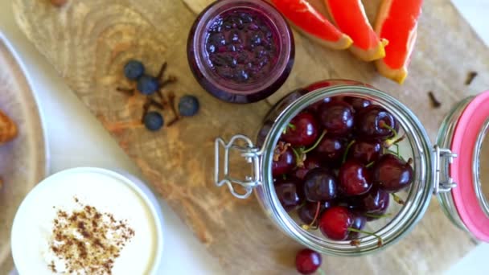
For my lab report, what is the width of the glass jar rim seen at (415, 191)?
=> 100 millimeters.
Quick check: the metal clamp closure seen at (248, 158) wider than 50 millimeters?
=> No.
What's the depth to the metal clamp closure seen at (248, 158)?
=> 437 millimeters.
